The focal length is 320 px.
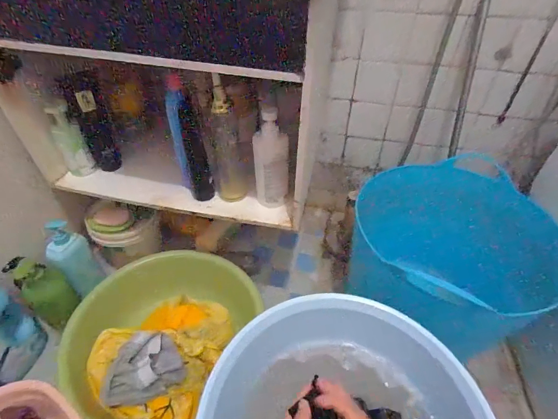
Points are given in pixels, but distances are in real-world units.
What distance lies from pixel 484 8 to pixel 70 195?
1027 mm

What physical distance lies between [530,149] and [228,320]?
2.913 ft

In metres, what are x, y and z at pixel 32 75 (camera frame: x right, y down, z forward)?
(-0.443, -0.241, 0.567)

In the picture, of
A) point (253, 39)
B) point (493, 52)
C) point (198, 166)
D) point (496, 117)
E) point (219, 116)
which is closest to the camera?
point (253, 39)

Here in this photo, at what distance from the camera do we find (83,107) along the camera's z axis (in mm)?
647

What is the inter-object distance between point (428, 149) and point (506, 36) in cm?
30.1

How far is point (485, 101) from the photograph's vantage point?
80.1 cm

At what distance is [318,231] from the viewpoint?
3.426 ft

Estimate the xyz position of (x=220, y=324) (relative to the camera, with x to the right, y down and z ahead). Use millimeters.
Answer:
(-143, 282, 774)

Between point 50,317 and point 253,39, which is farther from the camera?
point 50,317

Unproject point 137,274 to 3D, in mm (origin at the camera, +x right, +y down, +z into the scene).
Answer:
(-354, 161, 787)

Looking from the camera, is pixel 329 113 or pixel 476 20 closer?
pixel 476 20

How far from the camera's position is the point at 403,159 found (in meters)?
0.922

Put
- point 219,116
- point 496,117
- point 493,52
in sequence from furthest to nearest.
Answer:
1. point 496,117
2. point 493,52
3. point 219,116

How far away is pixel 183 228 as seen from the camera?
0.913m

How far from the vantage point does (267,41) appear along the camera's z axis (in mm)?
396

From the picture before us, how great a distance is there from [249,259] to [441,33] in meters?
0.747

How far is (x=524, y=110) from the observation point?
800 millimetres

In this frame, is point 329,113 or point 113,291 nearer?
point 113,291

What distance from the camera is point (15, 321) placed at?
695mm

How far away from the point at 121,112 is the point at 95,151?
110 mm

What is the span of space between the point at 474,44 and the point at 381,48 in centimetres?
19.9

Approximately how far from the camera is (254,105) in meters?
0.539
